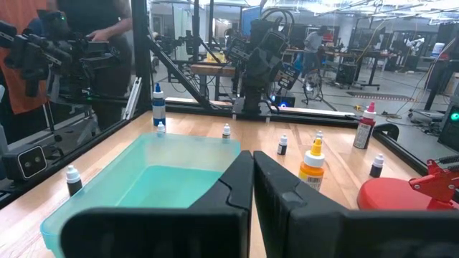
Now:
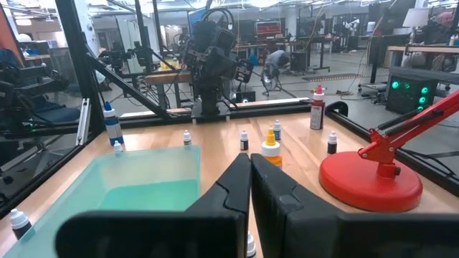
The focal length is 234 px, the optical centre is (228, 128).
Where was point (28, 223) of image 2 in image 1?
[79, 181]
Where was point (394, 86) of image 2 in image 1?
[453, 117]
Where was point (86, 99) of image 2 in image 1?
[138, 78]
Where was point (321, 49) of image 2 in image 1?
[374, 64]
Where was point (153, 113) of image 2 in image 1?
[196, 102]
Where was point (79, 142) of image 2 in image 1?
[126, 117]
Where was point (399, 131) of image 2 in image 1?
out of view
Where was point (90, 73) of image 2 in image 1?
[146, 54]
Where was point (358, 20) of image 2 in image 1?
[423, 39]
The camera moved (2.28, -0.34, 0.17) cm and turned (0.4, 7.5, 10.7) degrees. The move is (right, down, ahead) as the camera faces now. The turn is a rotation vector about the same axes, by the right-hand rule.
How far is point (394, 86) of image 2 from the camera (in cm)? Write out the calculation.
Same point in image 1: (453, 117)
Lens distortion: small
Without the rotation = (453, 117) rotated by (-0.4, -7.5, -10.7) degrees = (395, 85)
Shift in x = 395 - 394 = 1 px, too small to triangulate
Estimated depth ≈ 353.3 cm
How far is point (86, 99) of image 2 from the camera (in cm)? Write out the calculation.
Same point in image 1: (138, 78)
Lens distortion: small
Without the rotation = (138, 78) rotated by (-0.4, -7.5, -10.7) degrees = (93, 98)
Shift in x = 93 - 86 = 7 px, too small to triangulate
Estimated depth ≈ 69.6 cm
